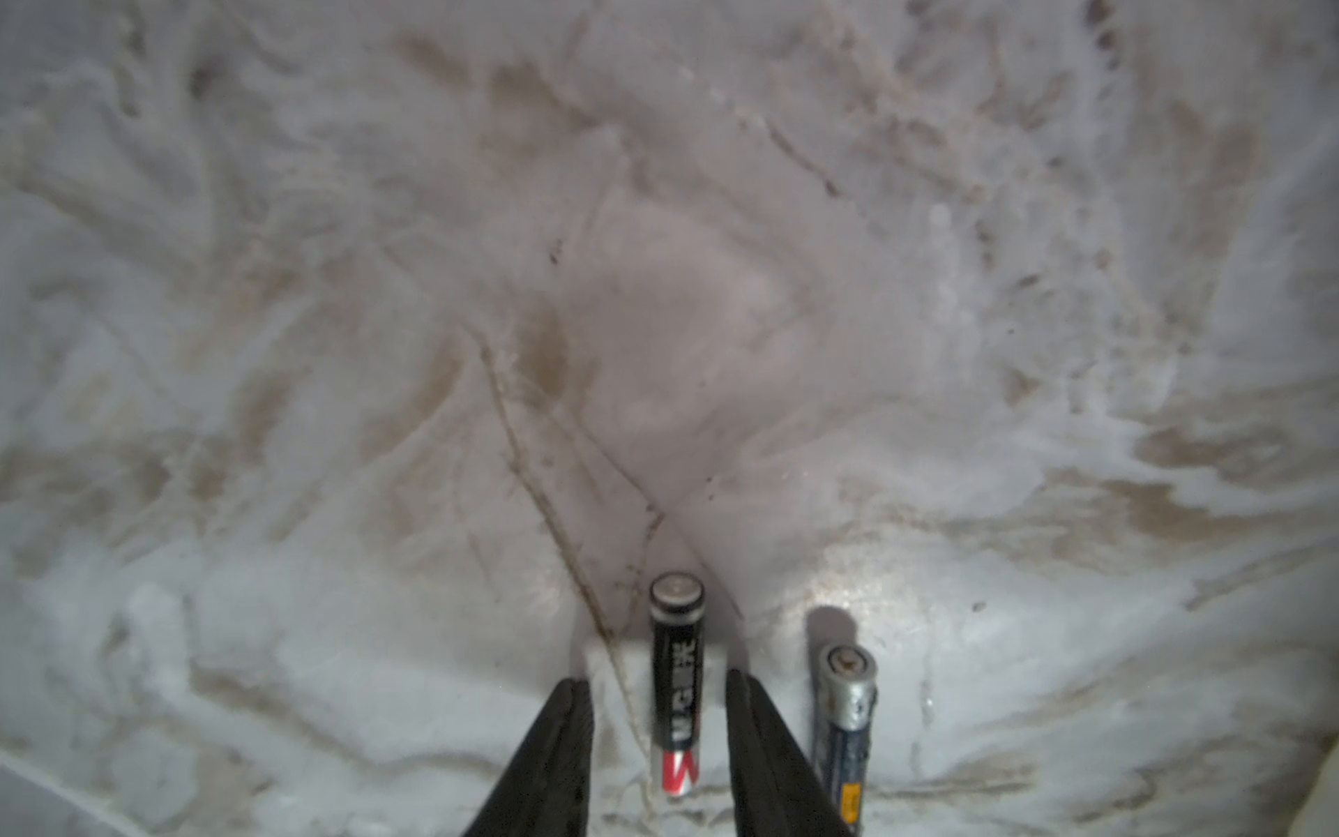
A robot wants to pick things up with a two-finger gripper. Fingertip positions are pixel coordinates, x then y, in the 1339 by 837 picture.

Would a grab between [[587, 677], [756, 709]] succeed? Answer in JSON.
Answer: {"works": true}

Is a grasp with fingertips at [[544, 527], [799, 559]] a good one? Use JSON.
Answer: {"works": false, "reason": "slips"}

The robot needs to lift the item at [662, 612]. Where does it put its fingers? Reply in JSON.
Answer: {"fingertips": [[598, 676], [755, 682]]}

